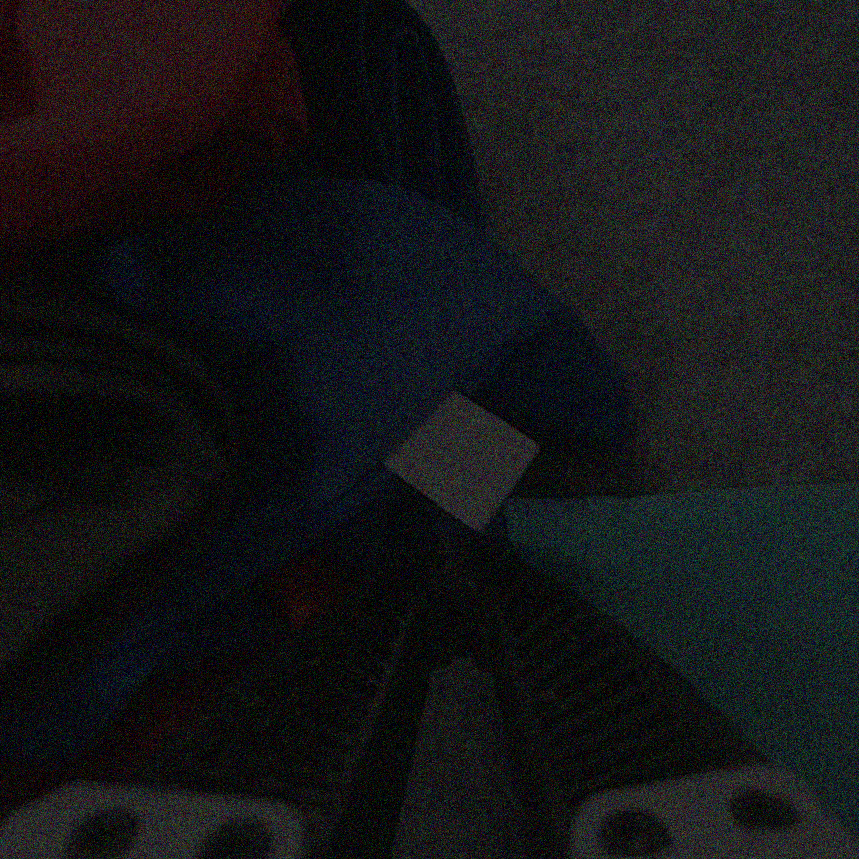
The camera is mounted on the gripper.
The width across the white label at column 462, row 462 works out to 1.5 centimetres.
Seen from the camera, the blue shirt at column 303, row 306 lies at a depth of 11.5 centimetres.
